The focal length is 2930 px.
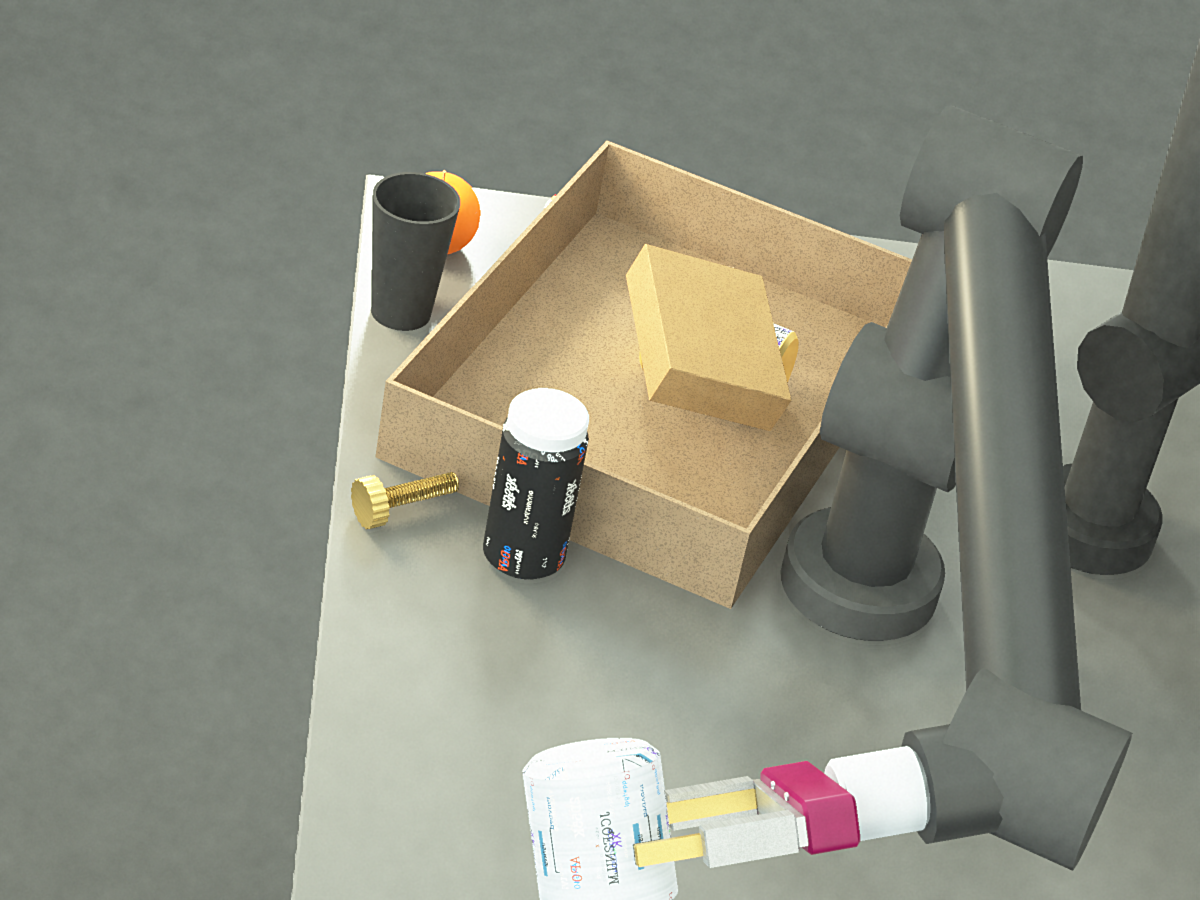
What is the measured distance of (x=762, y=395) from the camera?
2.234m

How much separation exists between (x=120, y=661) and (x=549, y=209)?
0.846 metres

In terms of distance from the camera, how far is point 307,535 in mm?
3176

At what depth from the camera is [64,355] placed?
3.347 m

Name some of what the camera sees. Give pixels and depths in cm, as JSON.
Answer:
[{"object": "bolt", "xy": [382, 499], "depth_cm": 215.5}, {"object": "jar", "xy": [536, 484], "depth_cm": 209.5}]

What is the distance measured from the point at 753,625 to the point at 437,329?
13.33 inches

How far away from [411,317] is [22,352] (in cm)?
110.4

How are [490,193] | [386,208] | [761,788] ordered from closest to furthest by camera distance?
1. [761,788]
2. [386,208]
3. [490,193]

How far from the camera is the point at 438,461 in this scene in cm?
221.6

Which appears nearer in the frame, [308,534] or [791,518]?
[791,518]

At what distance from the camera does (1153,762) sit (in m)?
2.113

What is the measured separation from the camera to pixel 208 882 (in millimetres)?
2779

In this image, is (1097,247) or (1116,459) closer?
(1116,459)

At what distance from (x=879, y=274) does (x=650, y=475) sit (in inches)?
12.07

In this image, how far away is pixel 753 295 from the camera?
2.314 m

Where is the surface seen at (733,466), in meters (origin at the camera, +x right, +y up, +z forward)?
(0.105, -0.013, 2.294)

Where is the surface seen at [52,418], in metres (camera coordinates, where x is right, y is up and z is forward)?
(-0.609, 0.035, 3.260)

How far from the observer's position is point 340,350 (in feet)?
11.259
